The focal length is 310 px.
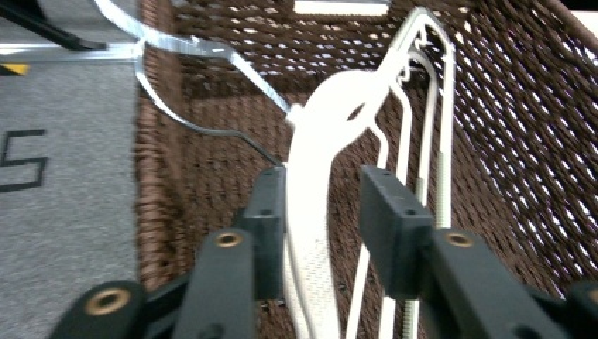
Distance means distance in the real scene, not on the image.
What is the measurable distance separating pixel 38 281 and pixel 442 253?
1017 mm

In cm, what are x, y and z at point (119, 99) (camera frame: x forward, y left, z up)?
(104.5, 61.8, 24.1)

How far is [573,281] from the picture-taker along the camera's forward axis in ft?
0.694

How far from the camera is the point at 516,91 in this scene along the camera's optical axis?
0.772 ft

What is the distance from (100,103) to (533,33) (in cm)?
117.0

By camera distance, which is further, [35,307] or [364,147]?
[35,307]

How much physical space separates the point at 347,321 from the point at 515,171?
7.01 inches

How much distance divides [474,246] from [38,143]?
3.992 ft

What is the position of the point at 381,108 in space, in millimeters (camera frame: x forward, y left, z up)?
(287, -77, 58)

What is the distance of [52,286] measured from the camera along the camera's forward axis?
0.766 m

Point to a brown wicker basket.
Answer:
(184, 184)

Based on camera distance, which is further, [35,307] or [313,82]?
[35,307]

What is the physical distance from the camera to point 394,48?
0.273 m

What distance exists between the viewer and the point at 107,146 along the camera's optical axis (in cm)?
96.4

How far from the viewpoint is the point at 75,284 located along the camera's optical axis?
30.50 inches

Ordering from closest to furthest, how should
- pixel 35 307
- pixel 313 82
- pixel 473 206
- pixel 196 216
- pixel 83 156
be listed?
1. pixel 196 216
2. pixel 473 206
3. pixel 313 82
4. pixel 35 307
5. pixel 83 156

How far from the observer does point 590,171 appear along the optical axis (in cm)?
19.6

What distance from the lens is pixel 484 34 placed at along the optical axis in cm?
25.5
